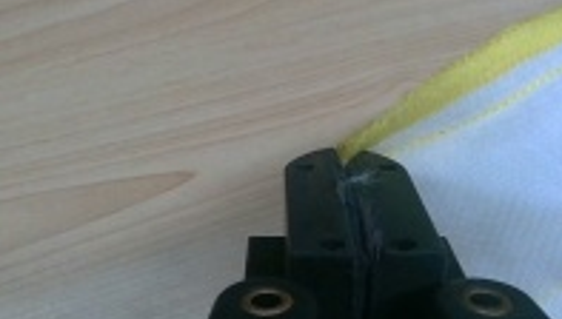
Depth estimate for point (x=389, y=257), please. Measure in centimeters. 7.8cm
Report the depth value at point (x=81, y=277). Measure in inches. 6.3in
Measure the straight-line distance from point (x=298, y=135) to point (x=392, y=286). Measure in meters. 0.112m
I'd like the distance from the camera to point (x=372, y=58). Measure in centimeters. 20.8cm
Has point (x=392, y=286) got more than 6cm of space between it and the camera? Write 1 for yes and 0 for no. 1
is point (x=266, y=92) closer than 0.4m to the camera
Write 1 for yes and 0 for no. 1
